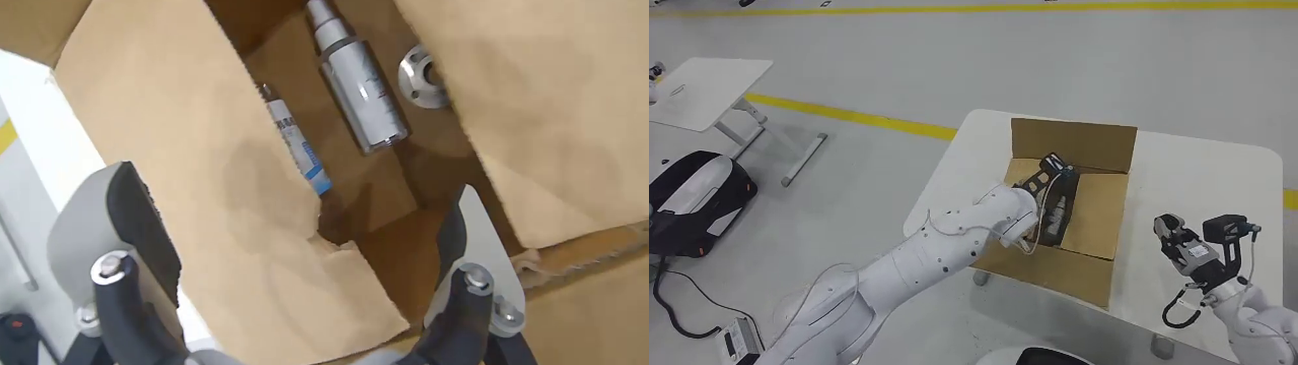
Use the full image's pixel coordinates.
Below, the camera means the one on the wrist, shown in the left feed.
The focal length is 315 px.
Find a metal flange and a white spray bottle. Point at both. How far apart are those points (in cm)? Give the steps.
Metal flange: at (418, 78), depth ≈ 25.2 cm
White spray bottle: at (359, 90), depth ≈ 25.9 cm
Difference in the image plane ≈ 4.7 cm
Depth difference = 25.9 - 25.2 = 0.7 cm
Total distance = √(difference in the image plane² + depth difference²) = √(4.7² + 0.7²) = 4.8 cm
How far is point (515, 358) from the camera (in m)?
0.073
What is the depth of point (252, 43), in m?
0.291
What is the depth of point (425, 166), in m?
0.281
